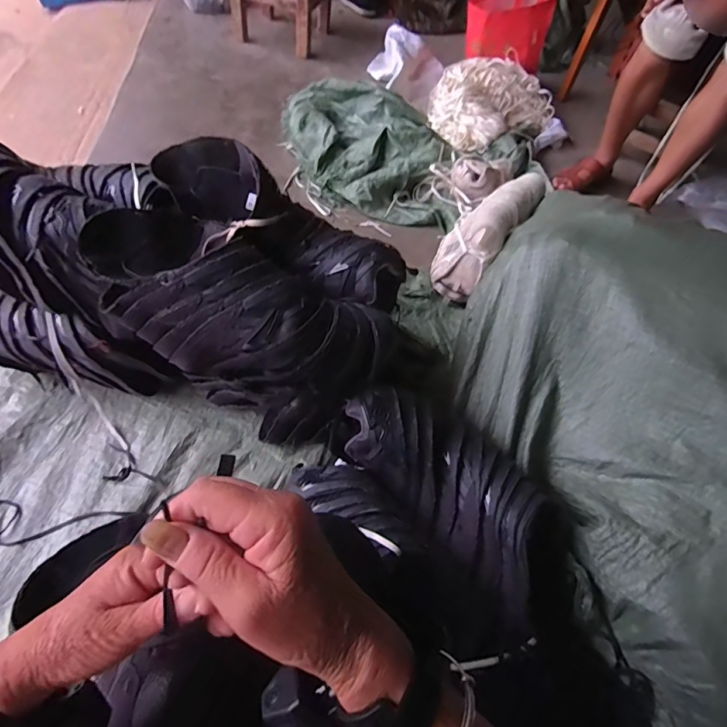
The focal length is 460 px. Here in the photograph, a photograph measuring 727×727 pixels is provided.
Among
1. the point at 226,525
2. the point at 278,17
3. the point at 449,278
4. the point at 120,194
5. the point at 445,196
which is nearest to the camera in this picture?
the point at 226,525

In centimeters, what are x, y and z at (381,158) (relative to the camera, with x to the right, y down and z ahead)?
(5.3, -58.0, 132.9)

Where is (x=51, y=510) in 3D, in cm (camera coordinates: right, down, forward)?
(-55.3, 26.1, 81.3)

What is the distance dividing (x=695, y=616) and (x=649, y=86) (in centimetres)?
124.9

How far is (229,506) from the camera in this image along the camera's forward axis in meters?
0.217

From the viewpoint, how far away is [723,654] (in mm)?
698

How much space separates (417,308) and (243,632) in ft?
3.332

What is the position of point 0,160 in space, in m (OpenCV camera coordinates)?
(-0.556, -0.311, 0.716)

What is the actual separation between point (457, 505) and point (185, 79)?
6.143ft

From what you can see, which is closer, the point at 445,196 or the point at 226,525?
the point at 226,525

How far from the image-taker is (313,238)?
2.680 feet

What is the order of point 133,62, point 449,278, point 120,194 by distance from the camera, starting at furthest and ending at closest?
point 133,62
point 449,278
point 120,194

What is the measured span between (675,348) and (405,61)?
1467 millimetres

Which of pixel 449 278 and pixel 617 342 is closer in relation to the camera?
pixel 617 342

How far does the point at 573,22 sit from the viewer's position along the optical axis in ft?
6.962

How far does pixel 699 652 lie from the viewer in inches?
26.56

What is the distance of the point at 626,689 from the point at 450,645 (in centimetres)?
30.6

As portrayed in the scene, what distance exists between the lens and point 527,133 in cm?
167.4

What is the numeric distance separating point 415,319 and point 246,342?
563mm

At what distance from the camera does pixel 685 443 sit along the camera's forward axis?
0.829 meters

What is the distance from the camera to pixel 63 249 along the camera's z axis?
0.708m

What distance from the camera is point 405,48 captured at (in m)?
1.790

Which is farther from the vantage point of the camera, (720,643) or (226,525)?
(720,643)
